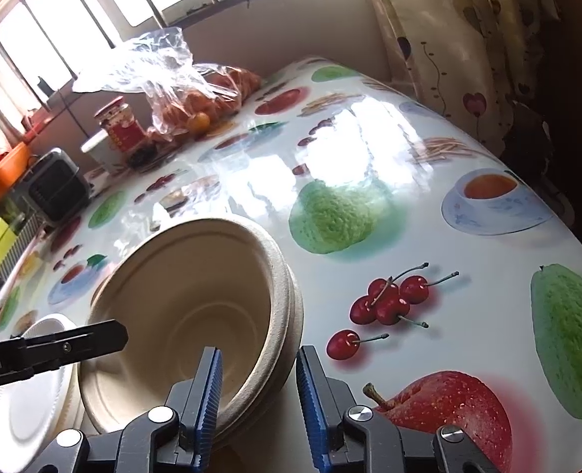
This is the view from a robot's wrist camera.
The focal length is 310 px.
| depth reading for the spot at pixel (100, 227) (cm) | 39.2 |
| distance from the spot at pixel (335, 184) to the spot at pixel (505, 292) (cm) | 16.4 |
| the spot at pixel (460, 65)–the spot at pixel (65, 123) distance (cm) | 94.3 |
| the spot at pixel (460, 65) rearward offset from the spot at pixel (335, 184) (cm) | 13.2 |
